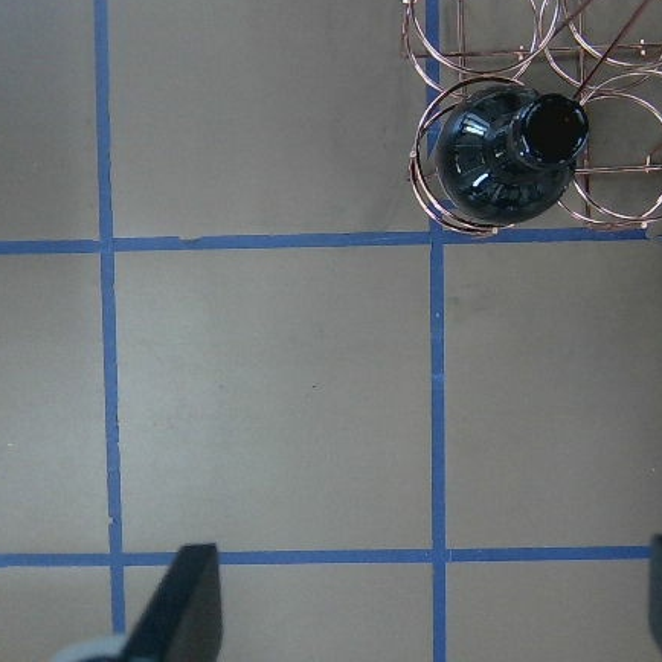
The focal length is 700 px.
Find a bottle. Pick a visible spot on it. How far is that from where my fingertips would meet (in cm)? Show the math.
Where the fingertips would meet: at (430, 556), depth ~ 16.0 cm
Bottle: at (511, 142), depth ~ 27.7 cm
Forward = object depth - fingertip depth = 27.7 - 16.0 = 11.7 cm
Right of the fingertips ~ 4.0 cm
Down from the fingertips ~ -11.8 cm
Straight-line distance = sqrt(forward**2 + right**2 + down**2) = sqrt(11.7**2 + 4.0**2 + (-11.8)**2) = 17.1 cm
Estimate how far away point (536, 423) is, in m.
0.526
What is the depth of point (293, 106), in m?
0.516
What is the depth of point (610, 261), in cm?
51.9
